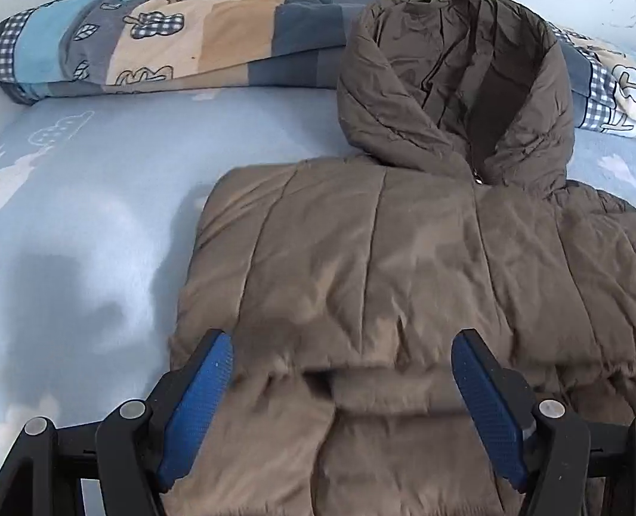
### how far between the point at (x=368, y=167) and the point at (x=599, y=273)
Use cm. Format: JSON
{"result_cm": 19.4}

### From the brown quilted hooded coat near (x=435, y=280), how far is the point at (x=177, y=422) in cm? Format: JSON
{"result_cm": 15.3}

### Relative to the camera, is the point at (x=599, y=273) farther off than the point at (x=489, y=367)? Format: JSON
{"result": true}

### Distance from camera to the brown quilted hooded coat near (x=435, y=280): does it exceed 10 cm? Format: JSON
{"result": true}

